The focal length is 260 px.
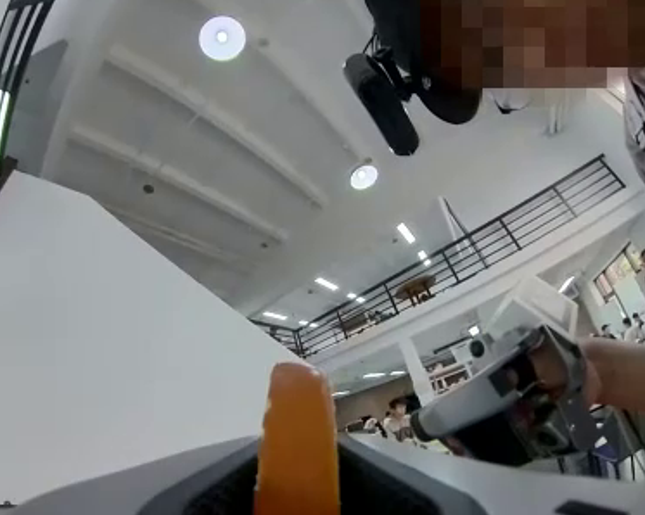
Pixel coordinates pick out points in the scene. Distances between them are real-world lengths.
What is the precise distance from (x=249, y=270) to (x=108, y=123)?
5.636 metres

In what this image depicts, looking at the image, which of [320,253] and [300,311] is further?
[300,311]

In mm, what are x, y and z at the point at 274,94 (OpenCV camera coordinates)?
(-817, -3025, 4481)

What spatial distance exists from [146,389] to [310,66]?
5.205 metres

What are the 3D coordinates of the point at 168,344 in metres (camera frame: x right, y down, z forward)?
(-1.381, 0.748, 1.993)

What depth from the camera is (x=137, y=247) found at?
90.32 inches

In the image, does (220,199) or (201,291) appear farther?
(220,199)

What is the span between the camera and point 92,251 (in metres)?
1.852

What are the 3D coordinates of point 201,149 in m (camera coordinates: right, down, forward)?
(-2.345, -2.237, 4.826)

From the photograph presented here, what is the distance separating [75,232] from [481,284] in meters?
5.386

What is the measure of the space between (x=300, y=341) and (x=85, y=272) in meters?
5.224

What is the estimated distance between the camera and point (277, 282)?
7.671 metres

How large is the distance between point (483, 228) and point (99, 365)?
5906 millimetres

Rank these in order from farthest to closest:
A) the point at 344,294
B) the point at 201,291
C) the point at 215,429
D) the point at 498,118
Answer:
1. the point at 344,294
2. the point at 498,118
3. the point at 201,291
4. the point at 215,429

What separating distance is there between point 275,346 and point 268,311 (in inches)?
240.48

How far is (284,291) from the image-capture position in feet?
24.548

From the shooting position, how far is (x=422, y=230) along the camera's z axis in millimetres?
7522

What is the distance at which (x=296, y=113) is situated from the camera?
16.081ft

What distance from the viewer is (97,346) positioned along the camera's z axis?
1477 millimetres

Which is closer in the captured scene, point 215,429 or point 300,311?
point 215,429

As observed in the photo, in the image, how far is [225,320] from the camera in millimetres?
2732

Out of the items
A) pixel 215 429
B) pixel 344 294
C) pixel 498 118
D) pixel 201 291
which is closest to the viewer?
pixel 215 429

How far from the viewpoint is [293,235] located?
25.171 feet
